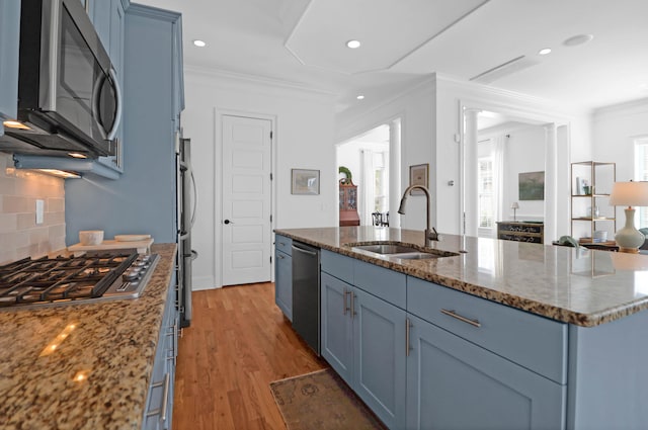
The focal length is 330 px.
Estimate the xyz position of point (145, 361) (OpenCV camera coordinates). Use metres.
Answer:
(-0.31, 0.26, 0.57)

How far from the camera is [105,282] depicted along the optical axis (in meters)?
0.98

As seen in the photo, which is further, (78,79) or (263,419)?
(263,419)

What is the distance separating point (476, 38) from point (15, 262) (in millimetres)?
4218

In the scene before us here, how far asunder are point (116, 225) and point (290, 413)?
1522 millimetres

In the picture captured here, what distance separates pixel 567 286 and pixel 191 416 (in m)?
1.82

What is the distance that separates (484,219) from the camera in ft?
26.9

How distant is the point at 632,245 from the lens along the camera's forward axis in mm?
3359

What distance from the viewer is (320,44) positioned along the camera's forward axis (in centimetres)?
361

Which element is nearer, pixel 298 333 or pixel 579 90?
pixel 298 333

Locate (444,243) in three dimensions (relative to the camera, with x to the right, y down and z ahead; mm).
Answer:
(744, 174, 2000)

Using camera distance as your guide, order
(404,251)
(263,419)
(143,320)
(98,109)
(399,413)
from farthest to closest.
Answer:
(404,251) → (263,419) → (399,413) → (98,109) → (143,320)

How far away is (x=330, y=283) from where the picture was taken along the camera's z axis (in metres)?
2.00

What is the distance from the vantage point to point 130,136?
6.77 feet

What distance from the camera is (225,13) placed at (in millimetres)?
3148

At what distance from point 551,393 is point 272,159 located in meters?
4.33

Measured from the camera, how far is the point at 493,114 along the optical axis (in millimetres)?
5406

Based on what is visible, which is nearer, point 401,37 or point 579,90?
point 401,37

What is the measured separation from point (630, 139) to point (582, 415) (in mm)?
7187

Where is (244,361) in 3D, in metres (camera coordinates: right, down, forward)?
(-0.56, 1.04, 2.30)

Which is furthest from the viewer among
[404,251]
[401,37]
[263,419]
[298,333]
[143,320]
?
[401,37]

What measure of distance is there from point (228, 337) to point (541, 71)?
511 cm

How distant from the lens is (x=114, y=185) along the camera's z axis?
2.03 metres
